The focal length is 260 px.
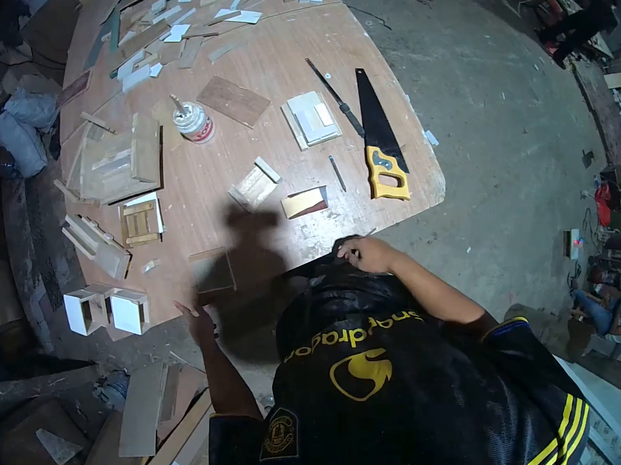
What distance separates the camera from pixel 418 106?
1427mm

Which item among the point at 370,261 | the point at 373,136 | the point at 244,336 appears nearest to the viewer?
the point at 370,261

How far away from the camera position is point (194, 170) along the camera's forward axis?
64.5cm

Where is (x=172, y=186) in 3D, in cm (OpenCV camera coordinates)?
(-39.4, -13.3, 64.1)

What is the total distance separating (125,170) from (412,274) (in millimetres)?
757

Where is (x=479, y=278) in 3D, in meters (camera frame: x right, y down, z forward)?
(1.220, 0.327, 1.533)

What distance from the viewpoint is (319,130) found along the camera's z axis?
1.972ft

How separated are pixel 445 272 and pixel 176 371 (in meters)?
1.870

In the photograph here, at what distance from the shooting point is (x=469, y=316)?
1.173 feet

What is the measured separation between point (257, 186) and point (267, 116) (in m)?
0.199

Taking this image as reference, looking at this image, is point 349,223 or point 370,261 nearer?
point 370,261

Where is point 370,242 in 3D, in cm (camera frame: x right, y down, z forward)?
(12.5, 2.0, 52.3)

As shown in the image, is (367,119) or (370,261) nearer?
(370,261)

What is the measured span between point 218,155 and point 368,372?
622mm

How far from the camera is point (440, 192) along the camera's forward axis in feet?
2.212

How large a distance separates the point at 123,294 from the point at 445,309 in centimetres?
82.0

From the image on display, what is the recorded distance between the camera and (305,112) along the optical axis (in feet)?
1.944

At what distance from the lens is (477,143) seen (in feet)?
4.772

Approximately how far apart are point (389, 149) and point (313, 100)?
0.240 metres

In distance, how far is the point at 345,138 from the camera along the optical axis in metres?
0.656

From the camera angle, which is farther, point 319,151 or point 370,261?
point 319,151

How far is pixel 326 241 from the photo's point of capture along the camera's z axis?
663 millimetres

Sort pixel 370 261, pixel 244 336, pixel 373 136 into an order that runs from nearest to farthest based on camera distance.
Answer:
pixel 370 261 < pixel 373 136 < pixel 244 336
